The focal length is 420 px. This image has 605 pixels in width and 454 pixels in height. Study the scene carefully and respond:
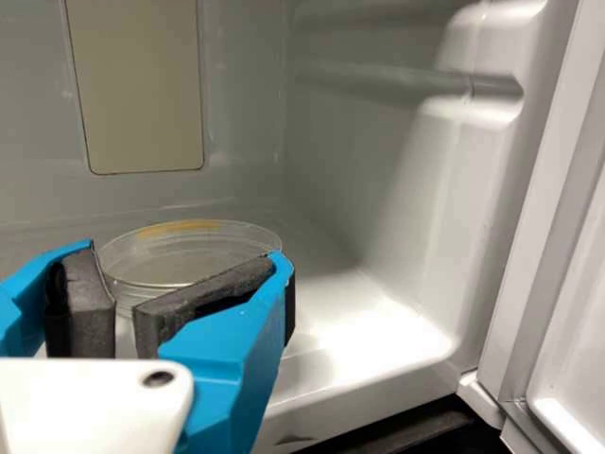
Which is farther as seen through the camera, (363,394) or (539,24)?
(363,394)

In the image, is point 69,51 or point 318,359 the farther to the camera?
point 69,51

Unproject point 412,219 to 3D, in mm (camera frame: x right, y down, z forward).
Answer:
(73, -2, 276)

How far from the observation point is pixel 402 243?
29.1 cm

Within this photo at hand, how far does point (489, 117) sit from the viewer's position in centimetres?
21.2

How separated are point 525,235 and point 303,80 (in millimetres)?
273

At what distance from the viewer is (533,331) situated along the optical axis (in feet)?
0.680

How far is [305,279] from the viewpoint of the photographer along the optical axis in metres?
0.336

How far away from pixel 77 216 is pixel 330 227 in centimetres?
24.7

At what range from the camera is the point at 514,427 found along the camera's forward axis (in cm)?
22.6

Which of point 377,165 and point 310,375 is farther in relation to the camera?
point 377,165

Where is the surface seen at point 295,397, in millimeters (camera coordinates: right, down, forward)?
(-2, 88, 215)

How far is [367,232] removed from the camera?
0.336 metres

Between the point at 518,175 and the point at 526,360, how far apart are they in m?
0.092

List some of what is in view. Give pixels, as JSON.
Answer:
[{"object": "clear petri dish", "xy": [189, 248]}]

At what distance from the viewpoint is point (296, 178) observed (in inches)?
17.89

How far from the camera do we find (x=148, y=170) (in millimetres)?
429

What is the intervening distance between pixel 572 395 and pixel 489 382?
0.060 meters
